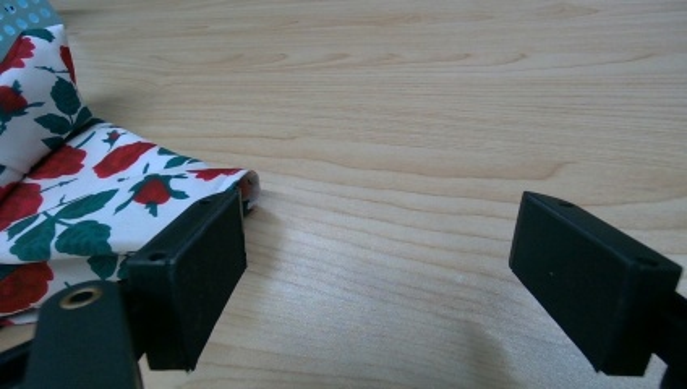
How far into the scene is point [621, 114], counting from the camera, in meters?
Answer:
0.171
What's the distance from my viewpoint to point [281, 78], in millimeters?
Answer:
250
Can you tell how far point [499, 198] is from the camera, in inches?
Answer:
5.9
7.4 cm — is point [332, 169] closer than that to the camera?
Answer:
no
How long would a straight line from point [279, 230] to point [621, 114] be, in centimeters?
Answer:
17.4
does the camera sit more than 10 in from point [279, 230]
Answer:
no
